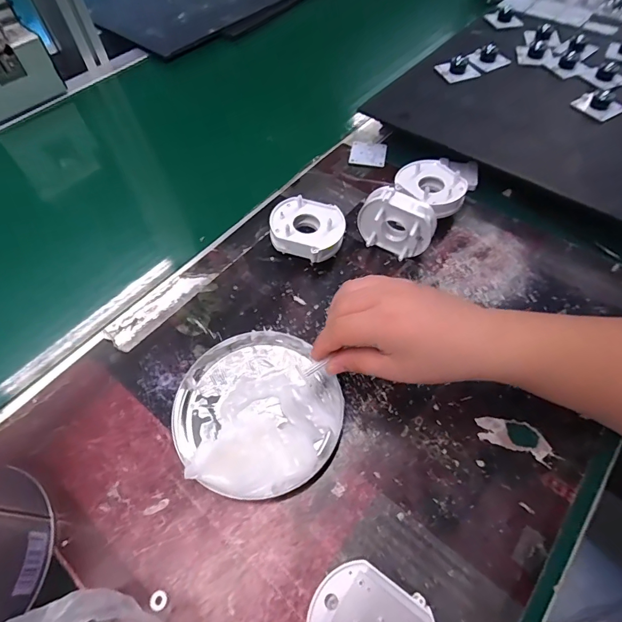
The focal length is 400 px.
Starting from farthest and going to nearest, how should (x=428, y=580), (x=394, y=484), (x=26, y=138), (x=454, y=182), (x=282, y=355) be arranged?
(x=26, y=138) → (x=454, y=182) → (x=282, y=355) → (x=394, y=484) → (x=428, y=580)

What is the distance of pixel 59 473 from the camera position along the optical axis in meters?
0.295

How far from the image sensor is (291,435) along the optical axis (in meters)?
0.296

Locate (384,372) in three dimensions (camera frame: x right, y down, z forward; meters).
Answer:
(0.050, 0.042, 0.271)

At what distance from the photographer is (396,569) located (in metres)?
0.259

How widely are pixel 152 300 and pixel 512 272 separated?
1.137 ft

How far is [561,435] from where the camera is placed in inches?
11.68

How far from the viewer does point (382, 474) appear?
0.948 feet

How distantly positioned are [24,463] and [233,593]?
18.3 cm

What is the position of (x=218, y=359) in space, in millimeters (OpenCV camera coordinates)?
(-79, 42, 342)

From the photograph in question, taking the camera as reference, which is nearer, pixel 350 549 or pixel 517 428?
pixel 350 549

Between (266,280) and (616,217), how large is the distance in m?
0.335

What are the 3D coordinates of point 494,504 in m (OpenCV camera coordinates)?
(0.127, 0.134, 0.276)

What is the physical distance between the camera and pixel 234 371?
1.102 feet

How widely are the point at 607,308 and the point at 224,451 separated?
35.0 centimetres

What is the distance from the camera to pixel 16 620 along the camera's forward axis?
203 mm

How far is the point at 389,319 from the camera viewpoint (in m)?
0.251

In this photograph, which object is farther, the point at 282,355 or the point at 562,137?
the point at 562,137

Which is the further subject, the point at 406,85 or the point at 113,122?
the point at 113,122

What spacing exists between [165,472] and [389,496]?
16.5 centimetres

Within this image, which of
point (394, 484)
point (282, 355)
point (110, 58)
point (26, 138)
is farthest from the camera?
point (110, 58)

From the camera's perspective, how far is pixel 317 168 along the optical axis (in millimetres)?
475

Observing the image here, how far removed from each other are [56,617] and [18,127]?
633 millimetres
